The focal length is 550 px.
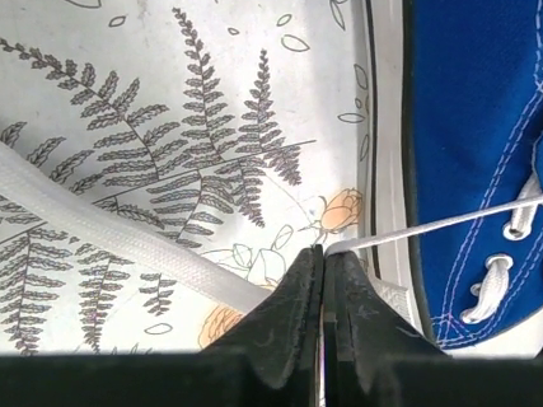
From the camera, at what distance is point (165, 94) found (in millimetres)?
156

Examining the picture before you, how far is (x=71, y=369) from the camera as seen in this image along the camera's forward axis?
3.5 centimetres

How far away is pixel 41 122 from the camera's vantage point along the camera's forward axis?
14.5 centimetres

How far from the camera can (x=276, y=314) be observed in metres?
0.096

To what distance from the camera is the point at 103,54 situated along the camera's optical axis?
0.144 metres

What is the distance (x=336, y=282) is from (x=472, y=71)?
0.074 metres

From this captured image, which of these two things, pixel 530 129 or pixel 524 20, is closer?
pixel 524 20

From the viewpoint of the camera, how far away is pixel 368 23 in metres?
0.171

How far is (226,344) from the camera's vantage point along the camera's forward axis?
0.276ft

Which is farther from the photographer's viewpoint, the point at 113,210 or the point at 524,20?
the point at 113,210

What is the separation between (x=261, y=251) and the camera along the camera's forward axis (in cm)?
19.8

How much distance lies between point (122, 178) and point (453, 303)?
0.127 metres

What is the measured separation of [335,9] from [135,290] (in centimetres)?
10.9

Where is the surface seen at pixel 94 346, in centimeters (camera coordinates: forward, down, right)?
(18.6, 4.6, -5.7)

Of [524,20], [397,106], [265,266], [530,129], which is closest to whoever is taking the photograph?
[524,20]

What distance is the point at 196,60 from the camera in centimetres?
15.5

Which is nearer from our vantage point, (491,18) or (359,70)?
(491,18)

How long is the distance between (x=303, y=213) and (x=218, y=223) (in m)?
0.032

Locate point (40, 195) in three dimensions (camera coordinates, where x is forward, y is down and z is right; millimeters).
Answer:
(152, -2, -60)

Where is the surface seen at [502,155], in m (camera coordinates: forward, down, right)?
(0.156, -0.014, 0.069)

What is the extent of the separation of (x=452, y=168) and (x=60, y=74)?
4.43 inches

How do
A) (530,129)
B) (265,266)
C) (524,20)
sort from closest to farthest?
(524,20) < (530,129) < (265,266)

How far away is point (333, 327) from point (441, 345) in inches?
5.69
